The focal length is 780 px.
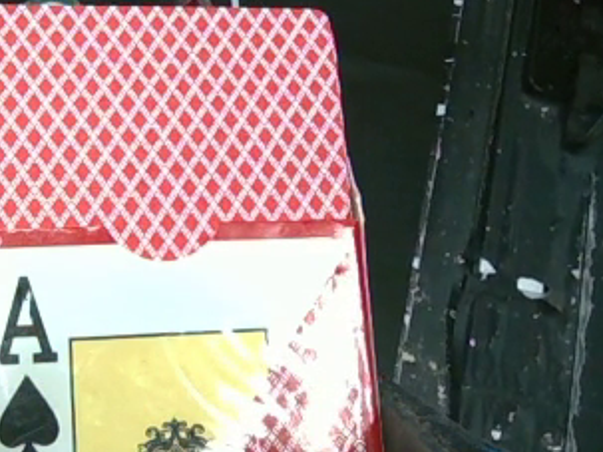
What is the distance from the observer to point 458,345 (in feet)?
1.501

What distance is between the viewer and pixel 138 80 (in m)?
0.133

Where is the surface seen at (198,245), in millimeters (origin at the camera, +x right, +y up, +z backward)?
(-17, -3, -124)

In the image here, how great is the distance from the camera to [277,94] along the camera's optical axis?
0.138m

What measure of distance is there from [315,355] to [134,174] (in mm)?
41

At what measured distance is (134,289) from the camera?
0.119m

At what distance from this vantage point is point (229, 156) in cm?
13.2

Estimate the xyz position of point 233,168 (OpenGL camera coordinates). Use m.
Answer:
(-0.011, 0.009, -0.131)

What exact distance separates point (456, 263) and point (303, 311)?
14.29 inches

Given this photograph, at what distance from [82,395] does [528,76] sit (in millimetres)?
472

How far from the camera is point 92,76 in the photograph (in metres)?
0.131

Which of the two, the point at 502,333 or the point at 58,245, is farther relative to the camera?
the point at 502,333

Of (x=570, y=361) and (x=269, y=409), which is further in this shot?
(x=570, y=361)

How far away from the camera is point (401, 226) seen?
473mm

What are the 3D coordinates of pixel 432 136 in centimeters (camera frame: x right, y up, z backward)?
(7.9, 5.4, -50.2)

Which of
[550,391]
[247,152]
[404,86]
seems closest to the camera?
[247,152]

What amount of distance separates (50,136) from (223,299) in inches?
1.54

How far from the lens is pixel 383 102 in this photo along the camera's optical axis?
503mm

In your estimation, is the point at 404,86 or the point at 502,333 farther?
the point at 404,86

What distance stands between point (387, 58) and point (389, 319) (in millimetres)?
172

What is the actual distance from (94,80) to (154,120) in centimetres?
1.2

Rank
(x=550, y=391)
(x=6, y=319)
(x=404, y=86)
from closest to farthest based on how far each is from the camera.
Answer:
(x=6, y=319) < (x=550, y=391) < (x=404, y=86)

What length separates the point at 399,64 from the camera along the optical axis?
0.516 metres
